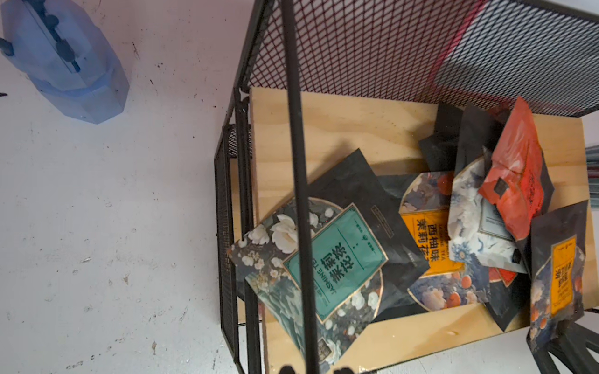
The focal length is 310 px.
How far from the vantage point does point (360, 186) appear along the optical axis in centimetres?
18.0

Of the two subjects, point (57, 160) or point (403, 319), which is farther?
point (57, 160)

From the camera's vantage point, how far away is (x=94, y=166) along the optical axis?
298mm

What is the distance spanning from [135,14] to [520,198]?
14.59 inches

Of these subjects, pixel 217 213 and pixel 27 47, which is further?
pixel 217 213

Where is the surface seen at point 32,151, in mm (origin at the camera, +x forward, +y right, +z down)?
(286, -232, -28)

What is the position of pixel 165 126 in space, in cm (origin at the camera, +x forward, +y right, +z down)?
(32.3, -13.2, -5.5)

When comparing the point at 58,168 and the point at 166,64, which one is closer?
the point at 58,168

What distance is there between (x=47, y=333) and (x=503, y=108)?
1.314ft

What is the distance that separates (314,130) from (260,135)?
3.1 cm

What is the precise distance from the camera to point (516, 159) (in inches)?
7.78

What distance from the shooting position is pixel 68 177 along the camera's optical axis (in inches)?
11.45

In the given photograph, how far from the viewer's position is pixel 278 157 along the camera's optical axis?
17.5cm

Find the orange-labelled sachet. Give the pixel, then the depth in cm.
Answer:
(560, 273), 21.7 cm

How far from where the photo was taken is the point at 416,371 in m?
0.36

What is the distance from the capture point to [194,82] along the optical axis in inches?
13.28

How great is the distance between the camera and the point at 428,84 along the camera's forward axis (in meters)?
0.20

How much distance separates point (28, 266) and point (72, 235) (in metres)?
0.04

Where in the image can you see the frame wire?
[297, 151]
